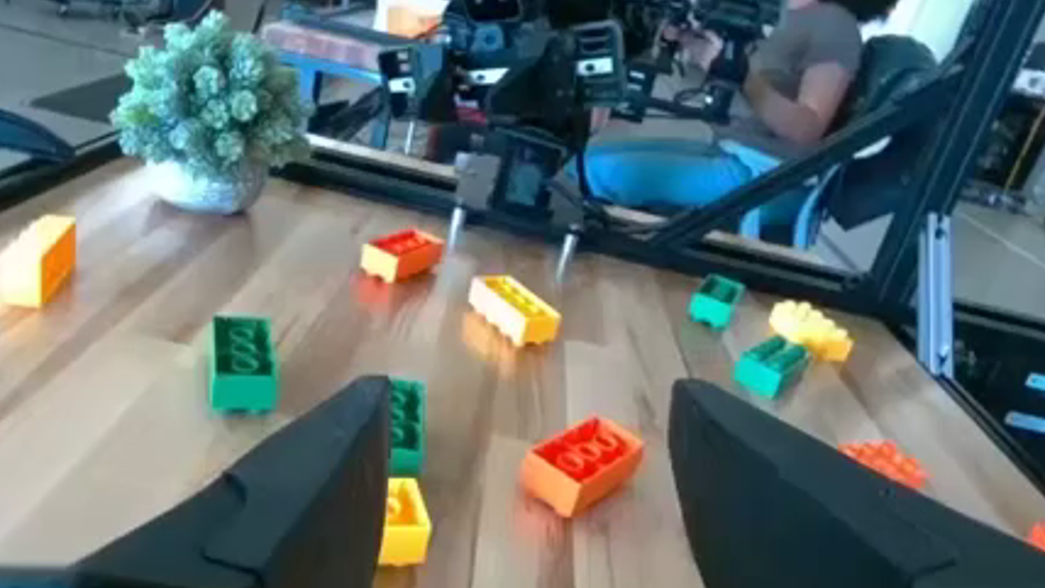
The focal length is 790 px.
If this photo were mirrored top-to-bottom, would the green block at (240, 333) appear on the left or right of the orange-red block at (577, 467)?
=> left
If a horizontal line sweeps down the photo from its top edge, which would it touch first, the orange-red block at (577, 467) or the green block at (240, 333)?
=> the green block
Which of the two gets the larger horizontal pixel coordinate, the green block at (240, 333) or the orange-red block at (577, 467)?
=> the orange-red block
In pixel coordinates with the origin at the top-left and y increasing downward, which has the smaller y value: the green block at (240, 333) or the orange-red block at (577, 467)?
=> the green block
